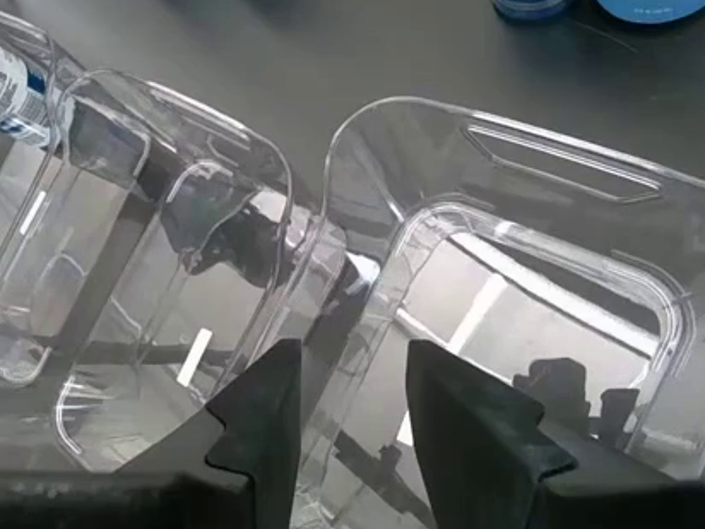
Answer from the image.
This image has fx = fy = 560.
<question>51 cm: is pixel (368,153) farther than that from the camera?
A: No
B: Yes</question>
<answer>A</answer>
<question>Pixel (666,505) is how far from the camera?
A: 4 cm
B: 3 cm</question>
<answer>A</answer>
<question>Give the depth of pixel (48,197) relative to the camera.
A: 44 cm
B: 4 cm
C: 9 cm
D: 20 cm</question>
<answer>A</answer>
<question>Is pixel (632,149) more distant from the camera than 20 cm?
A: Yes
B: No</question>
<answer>A</answer>
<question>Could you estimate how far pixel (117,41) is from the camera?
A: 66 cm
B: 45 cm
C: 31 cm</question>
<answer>B</answer>
